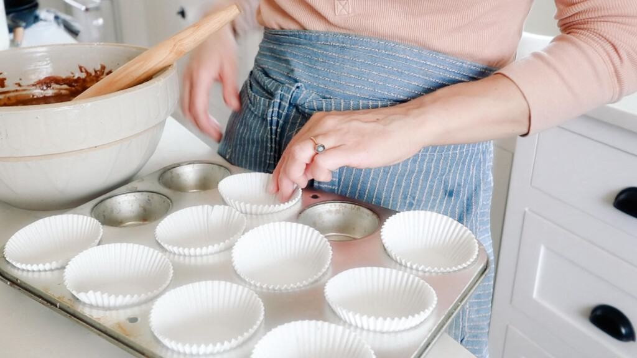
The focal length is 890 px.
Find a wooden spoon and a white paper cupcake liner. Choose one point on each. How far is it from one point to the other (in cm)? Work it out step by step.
Wooden spoon: pixel (161, 54), depth ≈ 69.1 cm
White paper cupcake liner: pixel (206, 316), depth ≈ 58.7 cm
Difference in the image plane ≈ 19.3 cm
Depth difference = 69.1 - 58.7 = 10.4 cm
Total distance = √(difference in the image plane² + depth difference²) = √(19.3² + 10.4²) = 21.9 cm
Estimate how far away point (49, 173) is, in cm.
66.2
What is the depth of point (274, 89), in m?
0.75
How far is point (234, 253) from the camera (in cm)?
62.3
